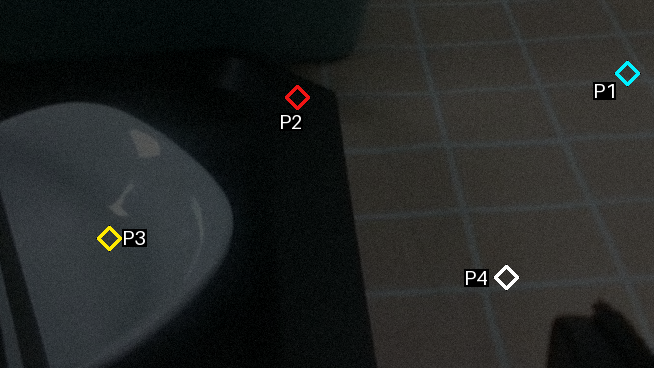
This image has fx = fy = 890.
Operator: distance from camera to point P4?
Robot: ~32.5 cm
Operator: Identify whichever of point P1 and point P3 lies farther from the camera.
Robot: Point P1
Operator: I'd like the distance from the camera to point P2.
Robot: ~35.4 cm
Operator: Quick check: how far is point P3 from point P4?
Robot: ~14.7 cm
